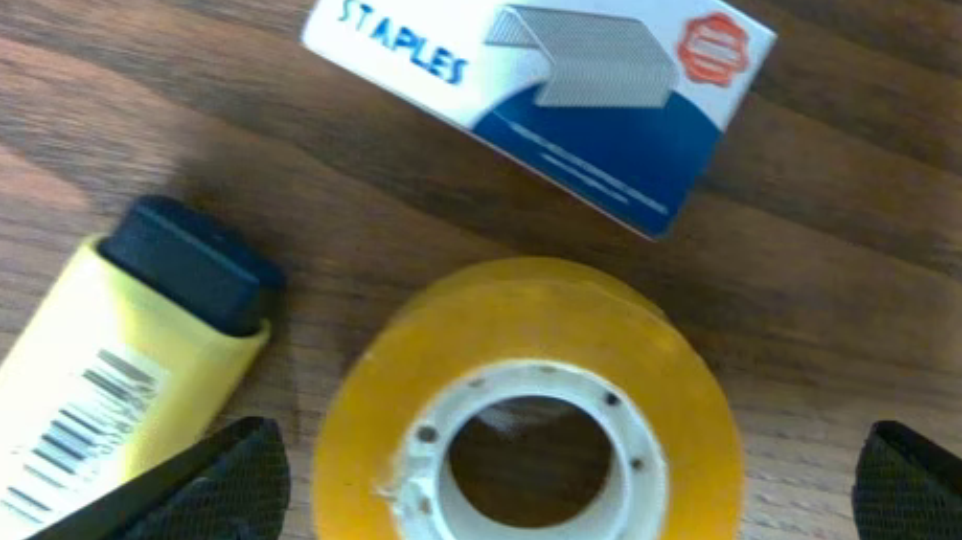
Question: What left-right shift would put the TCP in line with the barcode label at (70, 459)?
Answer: left: 0.06 metres

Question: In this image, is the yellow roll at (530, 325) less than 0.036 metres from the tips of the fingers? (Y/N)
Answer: Y

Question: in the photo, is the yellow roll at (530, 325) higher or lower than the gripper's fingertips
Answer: higher

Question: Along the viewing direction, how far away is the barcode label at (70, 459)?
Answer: 0.09 metres

